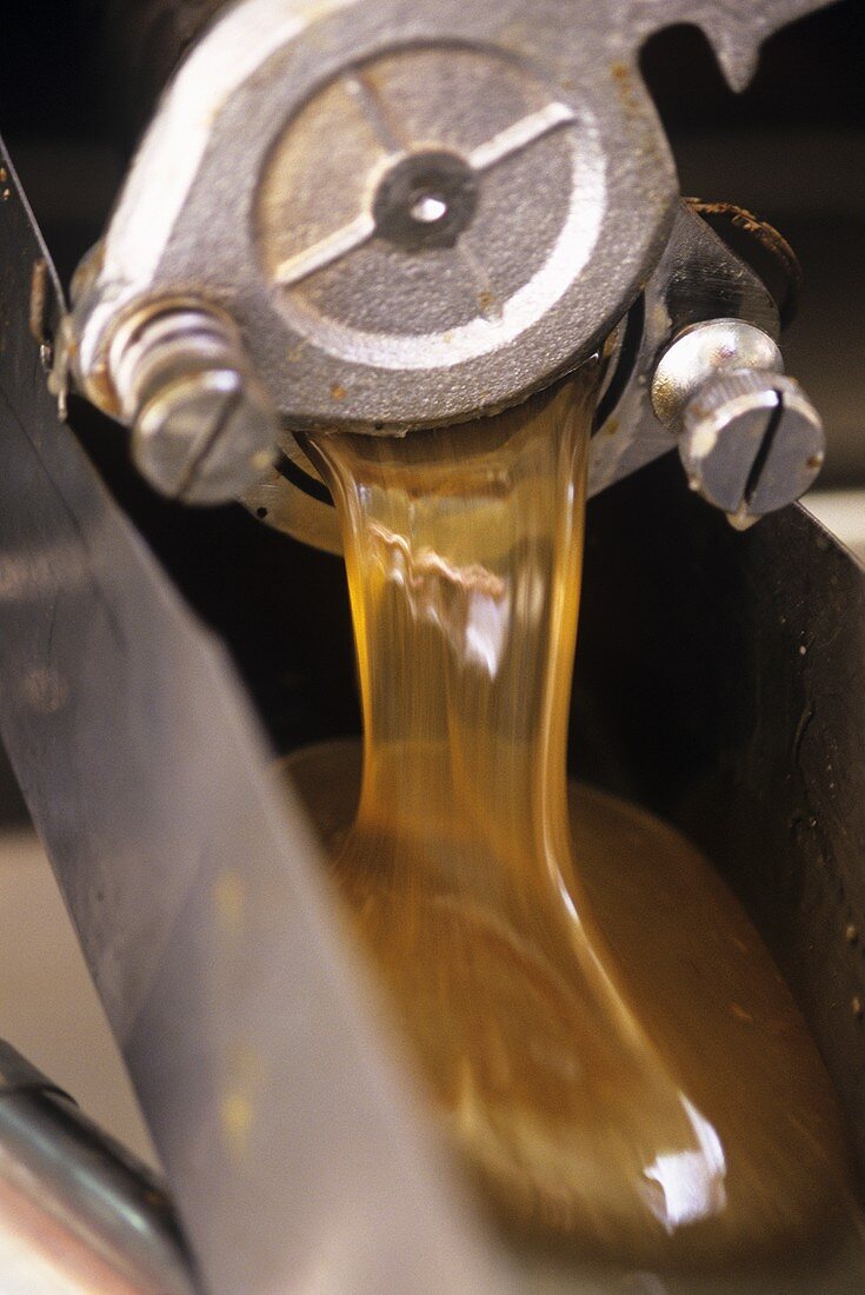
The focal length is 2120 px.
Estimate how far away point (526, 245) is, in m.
0.288
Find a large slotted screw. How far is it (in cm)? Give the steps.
Location: (737, 418)
Endpoints: (693, 325), (782, 506)
Apparent size = sqrt((782 - 693)^2 + (506 - 325)^2) = 202 px
True size: about 2.8 cm
Depth = focal length * true size / apparent size = 2120 * 2.8 / 202 = 29.4 cm
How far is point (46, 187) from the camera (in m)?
0.376
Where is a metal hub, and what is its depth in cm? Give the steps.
Location: (428, 212)
Endpoints: (281, 309), (579, 114)
Apparent size = sqrt((579 - 281)^2 + (309 - 114)^2) = 356 px
True size: about 4.7 cm
Depth = focal length * true size / apparent size = 2120 * 4.7 / 356 = 28.0 cm
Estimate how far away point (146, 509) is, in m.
0.393
